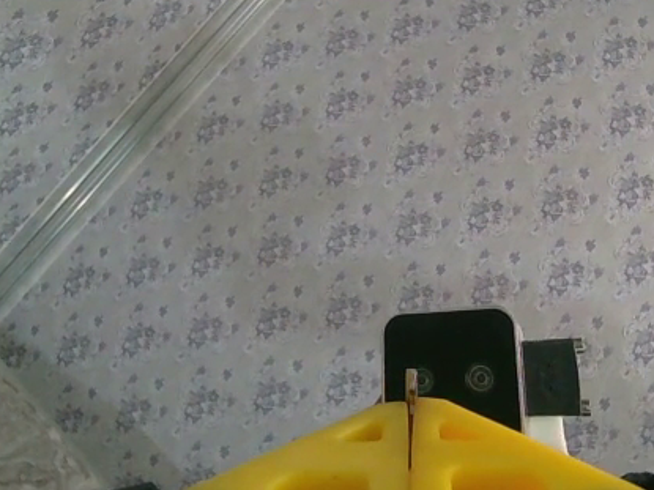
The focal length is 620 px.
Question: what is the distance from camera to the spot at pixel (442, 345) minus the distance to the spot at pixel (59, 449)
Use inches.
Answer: -19.6 inches

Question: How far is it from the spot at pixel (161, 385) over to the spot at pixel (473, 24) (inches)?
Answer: 23.3 inches

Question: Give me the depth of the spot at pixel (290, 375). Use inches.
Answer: 29.5 inches

